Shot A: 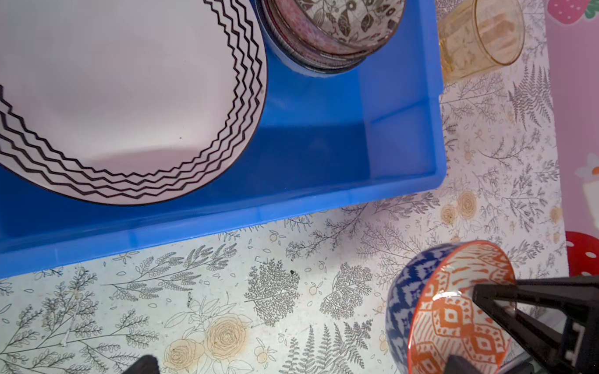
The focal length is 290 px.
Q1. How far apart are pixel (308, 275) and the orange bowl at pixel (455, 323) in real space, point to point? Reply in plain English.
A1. It's about 14.5 cm.

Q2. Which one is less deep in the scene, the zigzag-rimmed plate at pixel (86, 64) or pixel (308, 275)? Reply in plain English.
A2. That would be the zigzag-rimmed plate at pixel (86, 64).

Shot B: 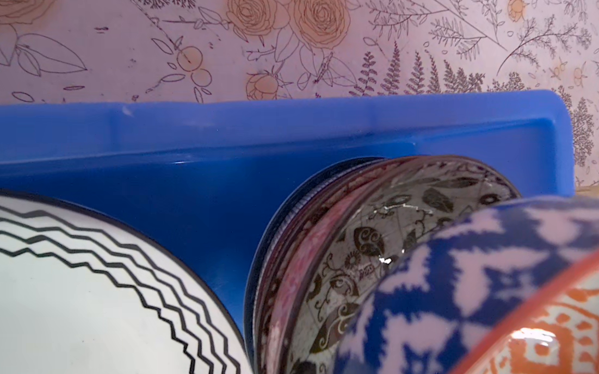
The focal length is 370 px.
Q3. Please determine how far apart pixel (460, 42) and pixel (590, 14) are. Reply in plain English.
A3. 16.9 cm or so.

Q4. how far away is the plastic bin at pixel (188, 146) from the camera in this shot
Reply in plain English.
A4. Maybe 10.0 cm.

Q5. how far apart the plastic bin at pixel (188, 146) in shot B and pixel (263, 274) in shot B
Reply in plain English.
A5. That's roughly 4.8 cm.

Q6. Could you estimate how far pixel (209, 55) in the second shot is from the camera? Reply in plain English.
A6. 19.4 cm, roughly.

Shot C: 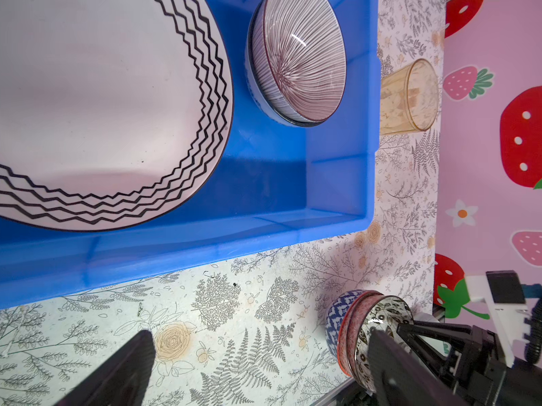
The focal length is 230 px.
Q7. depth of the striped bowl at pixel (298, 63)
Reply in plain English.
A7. 26.2 cm from the camera.

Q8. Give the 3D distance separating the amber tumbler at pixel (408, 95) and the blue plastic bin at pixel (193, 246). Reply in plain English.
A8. Estimated: 29.9 cm.

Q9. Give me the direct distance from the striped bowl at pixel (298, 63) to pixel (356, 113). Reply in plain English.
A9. It comes to 8.3 cm.

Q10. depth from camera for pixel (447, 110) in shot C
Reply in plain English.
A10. The camera is 58.2 cm from pixel (447, 110) in shot C.

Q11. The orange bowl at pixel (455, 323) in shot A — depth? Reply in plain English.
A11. I'd estimate 25.1 cm.

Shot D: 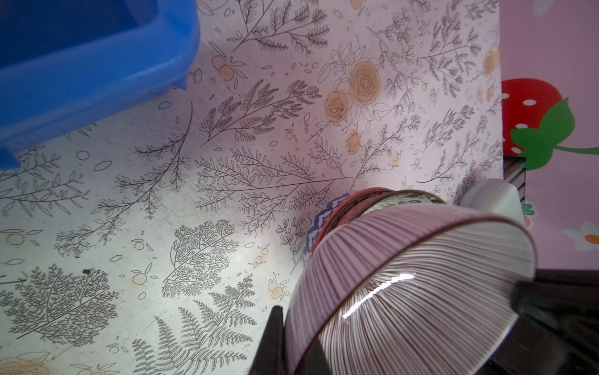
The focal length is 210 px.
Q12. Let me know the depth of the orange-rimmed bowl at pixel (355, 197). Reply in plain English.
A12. Its depth is about 15.9 cm.

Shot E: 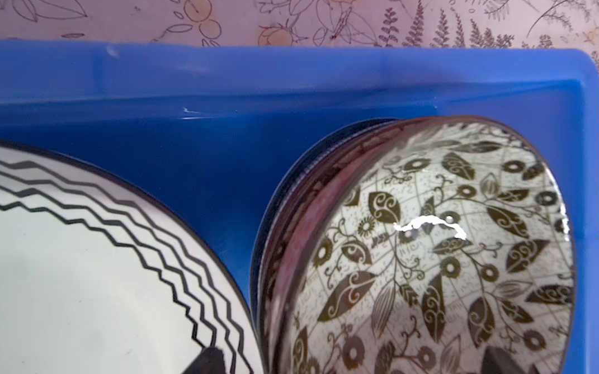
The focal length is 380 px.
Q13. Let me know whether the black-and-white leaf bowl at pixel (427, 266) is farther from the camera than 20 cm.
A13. no

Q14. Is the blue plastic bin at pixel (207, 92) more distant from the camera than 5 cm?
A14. yes

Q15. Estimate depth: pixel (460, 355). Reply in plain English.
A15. Approximately 15.3 cm.

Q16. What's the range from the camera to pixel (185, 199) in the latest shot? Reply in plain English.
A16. It's roughly 18.8 cm from the lens.

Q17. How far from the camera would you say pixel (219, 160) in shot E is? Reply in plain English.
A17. Looks like 19.0 cm.

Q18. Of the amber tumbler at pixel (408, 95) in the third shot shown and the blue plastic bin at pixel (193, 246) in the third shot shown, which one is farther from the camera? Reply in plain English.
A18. The amber tumbler, it's more distant.

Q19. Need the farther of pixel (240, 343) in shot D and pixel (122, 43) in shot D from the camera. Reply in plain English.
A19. My answer is pixel (240, 343) in shot D.

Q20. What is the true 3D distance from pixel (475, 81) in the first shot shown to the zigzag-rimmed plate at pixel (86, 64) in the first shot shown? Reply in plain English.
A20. I get 47.1 cm.

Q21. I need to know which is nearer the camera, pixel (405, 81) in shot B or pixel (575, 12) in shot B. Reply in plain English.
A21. Pixel (405, 81) in shot B, I think.

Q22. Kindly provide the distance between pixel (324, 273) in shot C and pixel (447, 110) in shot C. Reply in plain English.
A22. Around 52.0 cm, point to point.

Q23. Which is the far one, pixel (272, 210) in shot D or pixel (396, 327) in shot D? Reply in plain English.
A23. Pixel (272, 210) in shot D is the farther one.

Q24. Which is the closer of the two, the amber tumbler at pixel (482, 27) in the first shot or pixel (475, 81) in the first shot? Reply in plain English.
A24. Should be the amber tumbler at pixel (482, 27) in the first shot.

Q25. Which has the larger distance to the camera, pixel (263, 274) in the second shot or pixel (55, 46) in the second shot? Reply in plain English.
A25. Pixel (55, 46) in the second shot.

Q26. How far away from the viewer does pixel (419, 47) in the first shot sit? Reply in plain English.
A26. Pixel (419, 47) in the first shot sits about 27.0 cm away.

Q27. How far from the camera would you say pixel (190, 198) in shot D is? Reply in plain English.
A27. It's 16.8 cm away.

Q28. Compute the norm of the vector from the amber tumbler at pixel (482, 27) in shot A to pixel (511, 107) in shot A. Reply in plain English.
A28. Estimated: 21.2 cm.

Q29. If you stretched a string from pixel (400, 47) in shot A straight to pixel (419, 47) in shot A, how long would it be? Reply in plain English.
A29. Around 2.3 cm.

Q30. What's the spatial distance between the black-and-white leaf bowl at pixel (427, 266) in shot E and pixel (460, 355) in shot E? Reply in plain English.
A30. Around 3.5 cm.

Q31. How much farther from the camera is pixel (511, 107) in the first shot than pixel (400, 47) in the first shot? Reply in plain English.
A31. 18.0 cm more distance.

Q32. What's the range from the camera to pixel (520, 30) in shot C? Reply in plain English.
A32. It's roughly 48.0 cm from the lens.

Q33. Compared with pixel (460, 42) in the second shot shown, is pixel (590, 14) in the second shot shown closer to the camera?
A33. no

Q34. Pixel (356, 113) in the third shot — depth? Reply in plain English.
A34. 25.4 cm or so.

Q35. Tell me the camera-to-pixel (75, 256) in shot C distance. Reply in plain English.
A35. That's 13.7 cm.

